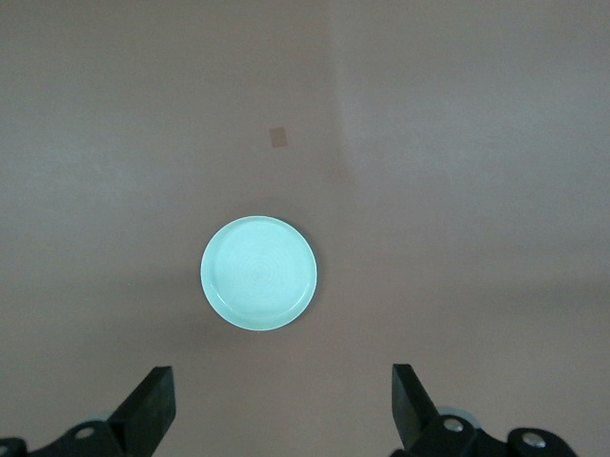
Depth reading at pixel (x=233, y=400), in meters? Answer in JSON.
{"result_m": 0.625}

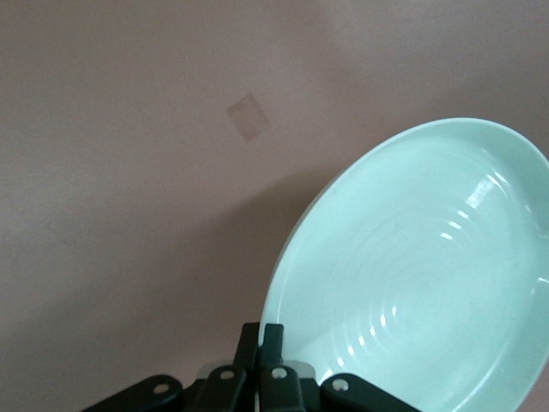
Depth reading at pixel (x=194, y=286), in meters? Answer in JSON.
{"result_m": 0.298}

